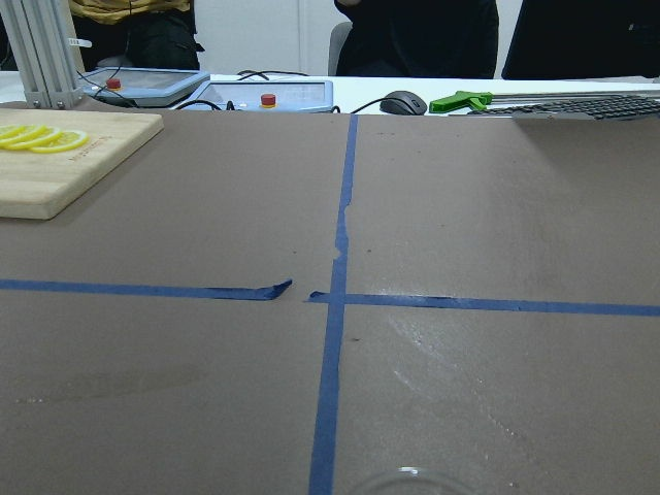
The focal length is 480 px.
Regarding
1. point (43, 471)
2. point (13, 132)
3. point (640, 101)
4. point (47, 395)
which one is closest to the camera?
point (43, 471)

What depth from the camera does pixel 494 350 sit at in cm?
26.6

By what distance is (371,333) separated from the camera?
0.906ft

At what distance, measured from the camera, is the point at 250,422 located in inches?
8.83

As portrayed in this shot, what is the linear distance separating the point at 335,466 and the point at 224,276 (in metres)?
0.158

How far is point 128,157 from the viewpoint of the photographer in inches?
19.69

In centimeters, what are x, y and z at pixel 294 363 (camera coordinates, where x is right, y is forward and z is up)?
(-2.0, 25.6, -6.3)

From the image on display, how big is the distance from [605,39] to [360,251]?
1.844ft

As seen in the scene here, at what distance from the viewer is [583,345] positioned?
0.884 ft

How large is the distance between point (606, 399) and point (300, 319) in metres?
0.167

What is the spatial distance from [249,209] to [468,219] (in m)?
0.185

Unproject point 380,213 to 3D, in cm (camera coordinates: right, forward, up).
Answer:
(4.1, 40.1, 2.7)

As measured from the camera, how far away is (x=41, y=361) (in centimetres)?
25.6

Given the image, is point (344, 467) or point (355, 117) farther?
point (355, 117)

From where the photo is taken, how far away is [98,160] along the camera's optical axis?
1.483 feet

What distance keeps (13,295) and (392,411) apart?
9.80 inches

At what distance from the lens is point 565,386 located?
24.4 centimetres

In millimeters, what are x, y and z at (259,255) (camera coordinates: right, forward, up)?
(-52, 347, -7)

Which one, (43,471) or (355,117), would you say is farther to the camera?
(355,117)

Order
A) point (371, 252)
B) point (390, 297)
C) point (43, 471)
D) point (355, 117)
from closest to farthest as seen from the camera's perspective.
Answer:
point (43, 471)
point (390, 297)
point (371, 252)
point (355, 117)

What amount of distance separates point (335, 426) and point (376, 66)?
135.5 centimetres

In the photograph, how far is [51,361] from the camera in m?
0.256

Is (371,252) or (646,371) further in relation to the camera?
(371,252)
